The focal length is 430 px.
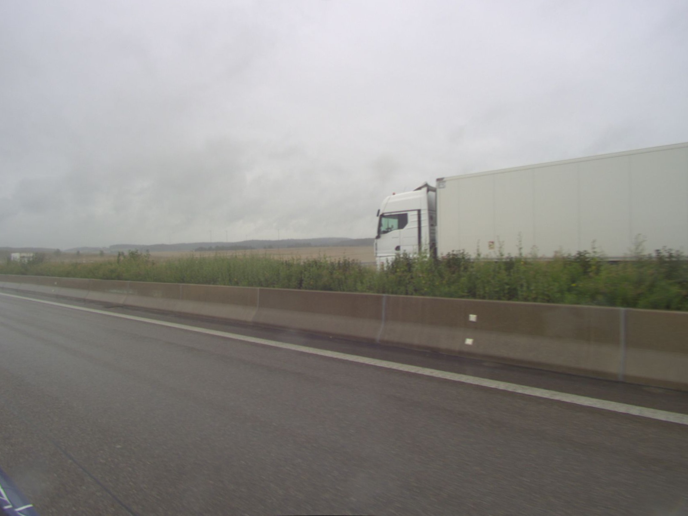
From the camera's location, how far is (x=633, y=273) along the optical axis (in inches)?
237

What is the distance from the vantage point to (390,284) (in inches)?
312

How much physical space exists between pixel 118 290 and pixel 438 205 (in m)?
11.6

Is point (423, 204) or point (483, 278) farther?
point (423, 204)

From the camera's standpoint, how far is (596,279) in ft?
20.0

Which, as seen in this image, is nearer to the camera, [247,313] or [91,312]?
[247,313]

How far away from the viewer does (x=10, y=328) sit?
10.1 metres

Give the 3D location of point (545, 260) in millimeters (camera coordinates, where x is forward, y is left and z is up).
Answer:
(13024, -6026, -63)

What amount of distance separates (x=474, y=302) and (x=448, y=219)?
29.3 feet

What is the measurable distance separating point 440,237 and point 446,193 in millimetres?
1514

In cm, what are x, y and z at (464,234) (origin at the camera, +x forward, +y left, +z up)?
(1472, -409, 76)

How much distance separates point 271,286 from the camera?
10.3 meters

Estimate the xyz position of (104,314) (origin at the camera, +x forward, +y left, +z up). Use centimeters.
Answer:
(1261, 717, -163)

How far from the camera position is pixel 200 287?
11287mm

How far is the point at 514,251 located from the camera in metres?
13.6

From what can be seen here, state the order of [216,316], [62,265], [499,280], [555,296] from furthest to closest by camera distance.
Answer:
[62,265] → [216,316] → [499,280] → [555,296]

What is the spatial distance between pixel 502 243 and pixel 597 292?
27.1 ft

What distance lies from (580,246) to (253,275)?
926 cm

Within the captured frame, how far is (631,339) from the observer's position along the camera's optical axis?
526cm

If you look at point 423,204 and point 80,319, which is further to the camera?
point 423,204

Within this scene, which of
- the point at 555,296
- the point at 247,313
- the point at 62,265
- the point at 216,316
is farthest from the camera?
the point at 62,265

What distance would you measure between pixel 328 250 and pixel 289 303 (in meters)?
1.47

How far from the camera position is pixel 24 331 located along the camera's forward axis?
31.3 feet
